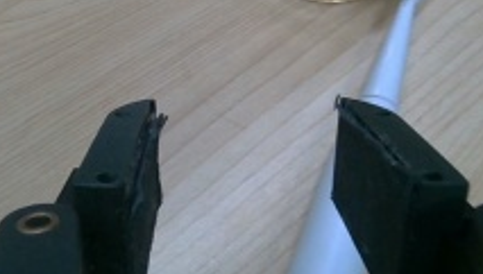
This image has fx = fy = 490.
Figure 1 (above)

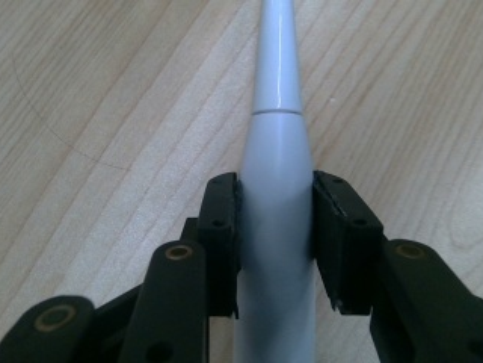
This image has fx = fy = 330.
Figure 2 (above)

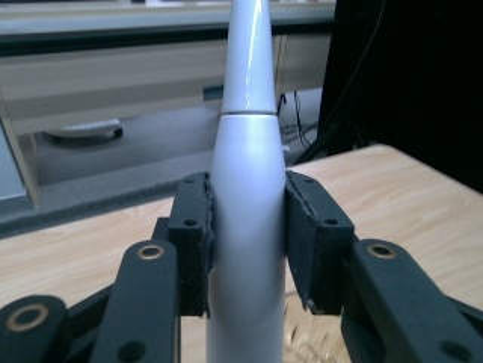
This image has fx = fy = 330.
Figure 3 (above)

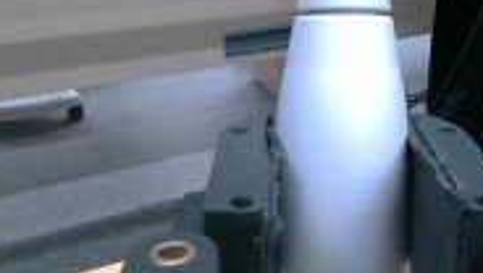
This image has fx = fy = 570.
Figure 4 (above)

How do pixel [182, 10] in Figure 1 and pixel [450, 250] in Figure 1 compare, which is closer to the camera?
pixel [450, 250] in Figure 1
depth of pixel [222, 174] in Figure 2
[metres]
0.112
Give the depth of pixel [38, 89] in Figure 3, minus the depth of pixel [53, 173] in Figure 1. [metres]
0.906
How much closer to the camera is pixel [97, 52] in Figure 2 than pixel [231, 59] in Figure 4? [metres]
1.372
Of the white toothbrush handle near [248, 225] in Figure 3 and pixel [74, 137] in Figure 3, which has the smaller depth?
white toothbrush handle near [248, 225] in Figure 3
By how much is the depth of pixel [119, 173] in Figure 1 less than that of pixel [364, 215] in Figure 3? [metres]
0.391
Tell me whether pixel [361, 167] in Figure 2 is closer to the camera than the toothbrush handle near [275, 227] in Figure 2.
No
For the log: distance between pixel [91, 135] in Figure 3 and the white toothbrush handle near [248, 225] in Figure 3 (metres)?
1.824
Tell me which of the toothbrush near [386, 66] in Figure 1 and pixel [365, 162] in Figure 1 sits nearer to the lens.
pixel [365, 162] in Figure 1
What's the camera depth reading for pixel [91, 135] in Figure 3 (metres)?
1.704
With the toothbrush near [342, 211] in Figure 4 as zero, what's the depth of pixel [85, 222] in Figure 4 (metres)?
1.299
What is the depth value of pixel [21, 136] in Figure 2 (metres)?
0.114
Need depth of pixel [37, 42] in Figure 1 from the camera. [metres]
0.225
